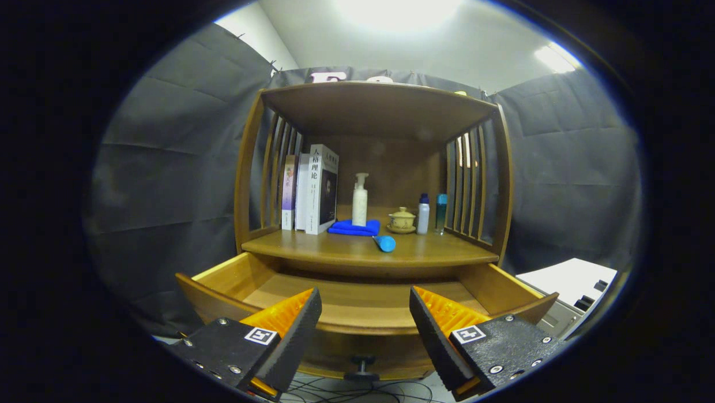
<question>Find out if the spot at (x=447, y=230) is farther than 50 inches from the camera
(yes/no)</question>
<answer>No.</answer>
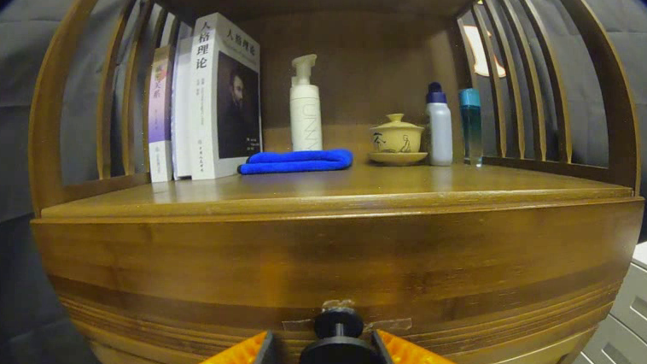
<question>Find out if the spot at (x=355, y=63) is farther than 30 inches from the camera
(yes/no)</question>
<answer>No.</answer>
